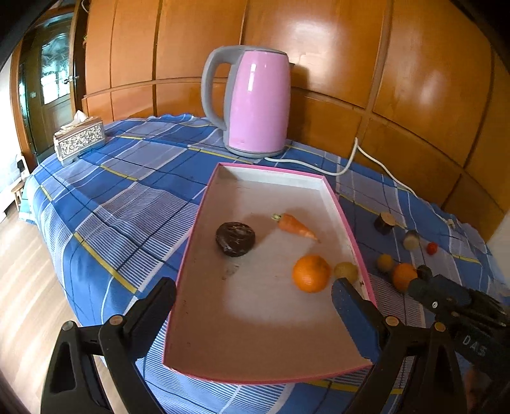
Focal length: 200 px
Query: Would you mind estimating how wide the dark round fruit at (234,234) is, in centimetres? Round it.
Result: 4 centimetres
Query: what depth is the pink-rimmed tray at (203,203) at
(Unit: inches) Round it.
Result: 9 inches
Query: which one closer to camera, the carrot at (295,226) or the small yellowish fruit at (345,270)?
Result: The small yellowish fruit
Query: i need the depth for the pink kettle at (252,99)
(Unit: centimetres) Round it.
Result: 32 centimetres
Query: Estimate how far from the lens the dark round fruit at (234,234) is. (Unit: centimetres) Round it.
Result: 21 centimetres
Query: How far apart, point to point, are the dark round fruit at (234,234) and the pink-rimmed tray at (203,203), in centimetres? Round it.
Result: 6 centimetres
